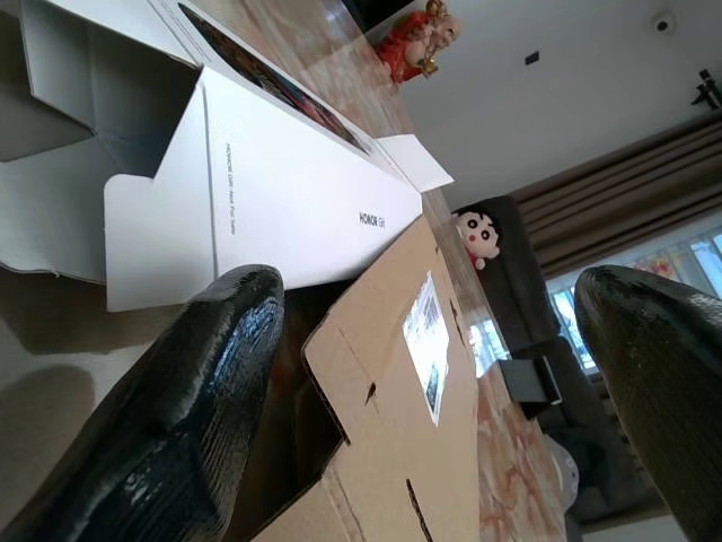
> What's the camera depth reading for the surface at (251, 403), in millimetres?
80 mm.
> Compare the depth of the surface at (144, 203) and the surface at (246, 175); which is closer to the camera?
The surface at (144, 203).
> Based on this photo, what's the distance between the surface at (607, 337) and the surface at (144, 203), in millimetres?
97 mm.
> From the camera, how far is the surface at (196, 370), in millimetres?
62 mm.
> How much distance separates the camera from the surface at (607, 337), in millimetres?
89 mm.
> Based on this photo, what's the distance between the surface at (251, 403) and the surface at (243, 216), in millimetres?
52 mm.
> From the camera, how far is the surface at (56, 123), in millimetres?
101 mm.
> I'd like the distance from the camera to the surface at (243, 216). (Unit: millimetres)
116 mm.
